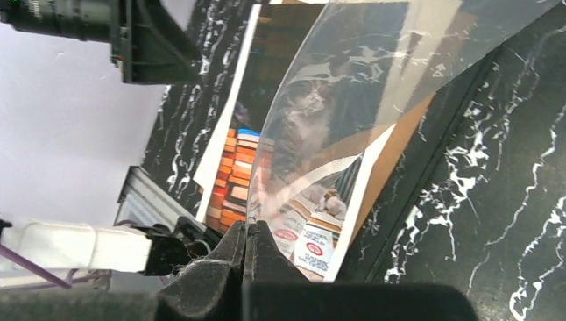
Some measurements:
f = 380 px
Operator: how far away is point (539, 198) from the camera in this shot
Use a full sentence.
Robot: Measured from the camera, point (539, 198) is 15.5 in away.
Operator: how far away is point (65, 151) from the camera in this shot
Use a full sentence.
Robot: Measured from the camera, point (65, 151) is 28.3 in away.
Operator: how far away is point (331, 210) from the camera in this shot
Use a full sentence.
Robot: Measured from the camera, point (331, 210) is 20.8 in away.
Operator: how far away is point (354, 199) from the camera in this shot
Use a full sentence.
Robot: Measured from the camera, point (354, 199) is 20.2 in away.
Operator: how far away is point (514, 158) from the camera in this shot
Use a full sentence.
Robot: Measured from the camera, point (514, 158) is 16.2 in away.
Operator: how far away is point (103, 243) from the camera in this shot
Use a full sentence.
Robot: Measured from the camera, point (103, 243) is 19.4 in away.
